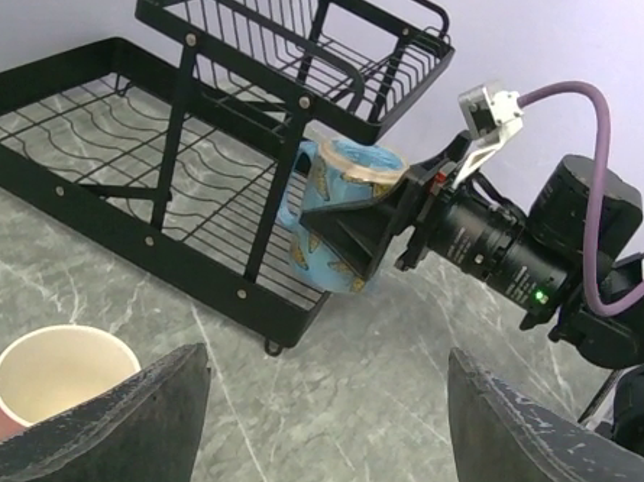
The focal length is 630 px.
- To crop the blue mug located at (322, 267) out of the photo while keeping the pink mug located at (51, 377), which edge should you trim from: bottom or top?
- Top
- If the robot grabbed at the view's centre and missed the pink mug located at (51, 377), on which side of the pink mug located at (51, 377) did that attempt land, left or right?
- Right
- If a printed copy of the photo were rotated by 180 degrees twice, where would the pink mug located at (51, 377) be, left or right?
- Left
